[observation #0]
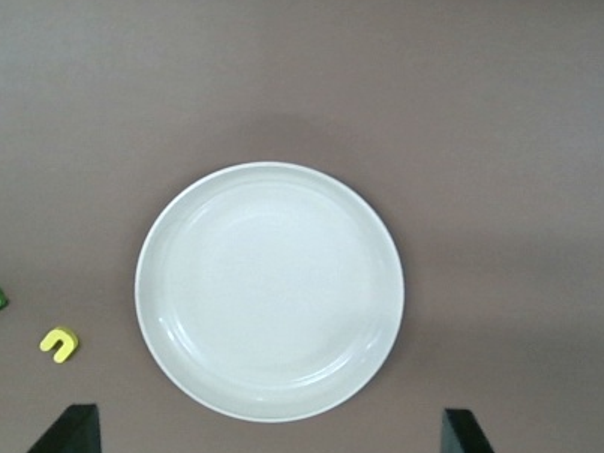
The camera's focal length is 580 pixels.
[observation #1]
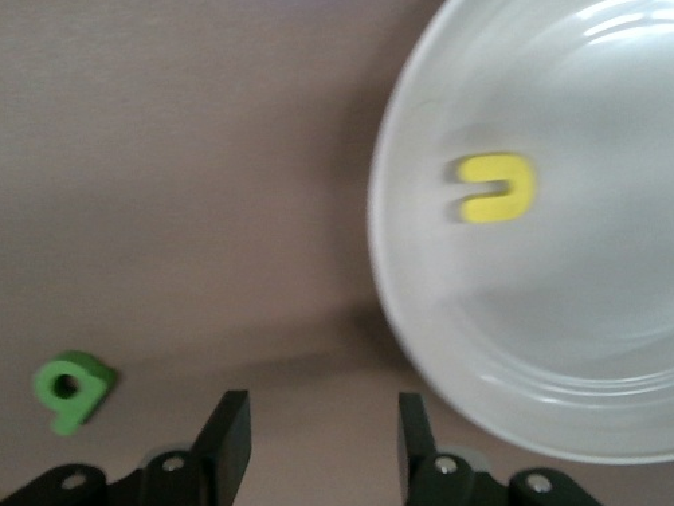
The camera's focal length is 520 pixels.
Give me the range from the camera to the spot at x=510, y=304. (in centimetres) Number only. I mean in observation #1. 19.4
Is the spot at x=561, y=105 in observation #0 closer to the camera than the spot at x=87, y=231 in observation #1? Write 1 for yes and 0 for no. 0
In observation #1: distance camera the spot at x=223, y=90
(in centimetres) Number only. 17.6
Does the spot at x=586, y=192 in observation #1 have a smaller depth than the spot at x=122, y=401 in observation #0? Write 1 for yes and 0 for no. 1
